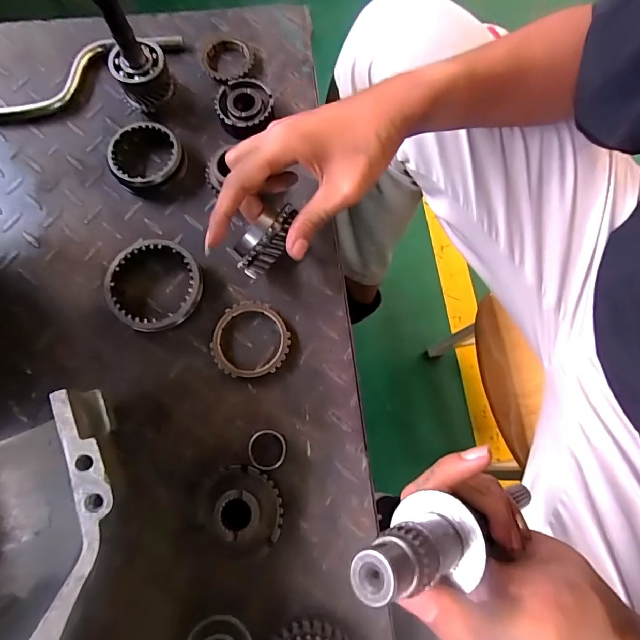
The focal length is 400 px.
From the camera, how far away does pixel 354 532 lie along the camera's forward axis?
31.7 cm

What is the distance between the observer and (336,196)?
11.55 inches

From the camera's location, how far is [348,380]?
1.141 feet

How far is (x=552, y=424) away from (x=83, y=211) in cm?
56.3

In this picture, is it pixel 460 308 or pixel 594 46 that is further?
pixel 460 308

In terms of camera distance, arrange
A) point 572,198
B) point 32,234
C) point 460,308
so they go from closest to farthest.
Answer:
point 32,234 → point 572,198 → point 460,308

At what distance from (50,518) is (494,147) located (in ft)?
1.693

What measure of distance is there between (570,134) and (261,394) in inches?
15.92

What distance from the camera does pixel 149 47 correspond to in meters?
0.385

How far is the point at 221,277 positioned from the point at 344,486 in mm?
211

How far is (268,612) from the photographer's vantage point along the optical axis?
0.300 meters

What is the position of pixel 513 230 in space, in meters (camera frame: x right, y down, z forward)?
(0.224, -0.104, 0.468)

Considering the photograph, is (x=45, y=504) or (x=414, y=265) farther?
(x=414, y=265)

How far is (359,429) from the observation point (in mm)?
338

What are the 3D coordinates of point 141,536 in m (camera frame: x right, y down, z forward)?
(-0.137, 0.166, 0.311)

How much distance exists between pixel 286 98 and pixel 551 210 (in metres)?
0.319

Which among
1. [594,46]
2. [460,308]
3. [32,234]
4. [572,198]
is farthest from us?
[460,308]

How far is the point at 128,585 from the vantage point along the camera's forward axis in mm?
300

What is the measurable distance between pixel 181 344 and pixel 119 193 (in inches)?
6.66

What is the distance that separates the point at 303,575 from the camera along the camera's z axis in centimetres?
31.3

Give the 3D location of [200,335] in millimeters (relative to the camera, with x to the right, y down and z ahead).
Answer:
(-105, 14, 358)

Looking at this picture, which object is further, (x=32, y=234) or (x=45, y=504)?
(x=32, y=234)

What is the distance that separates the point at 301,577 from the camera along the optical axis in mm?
312
